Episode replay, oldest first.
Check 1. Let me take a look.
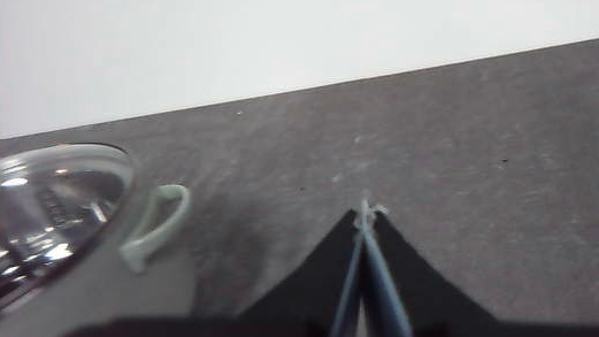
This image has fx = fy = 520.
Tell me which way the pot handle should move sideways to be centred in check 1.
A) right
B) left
A
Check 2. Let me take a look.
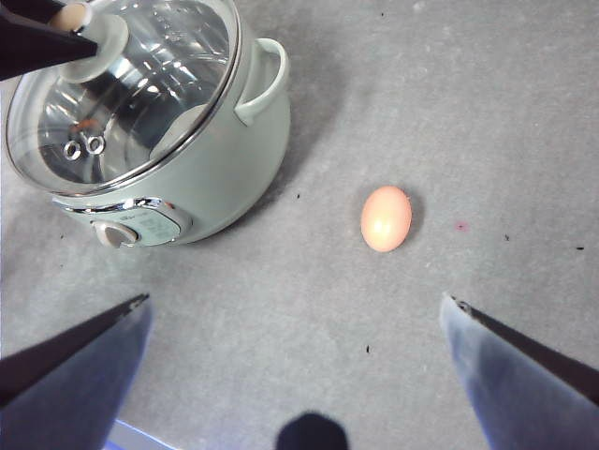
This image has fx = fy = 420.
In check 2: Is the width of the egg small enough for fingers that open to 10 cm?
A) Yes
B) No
A
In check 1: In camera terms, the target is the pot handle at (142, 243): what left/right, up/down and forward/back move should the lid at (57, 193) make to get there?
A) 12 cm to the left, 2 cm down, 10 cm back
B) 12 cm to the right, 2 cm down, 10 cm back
B
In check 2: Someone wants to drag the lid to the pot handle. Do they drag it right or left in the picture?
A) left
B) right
B
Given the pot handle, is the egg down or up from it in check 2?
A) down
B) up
A
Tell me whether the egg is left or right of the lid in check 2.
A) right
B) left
A
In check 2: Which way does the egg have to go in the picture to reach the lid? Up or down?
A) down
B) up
B
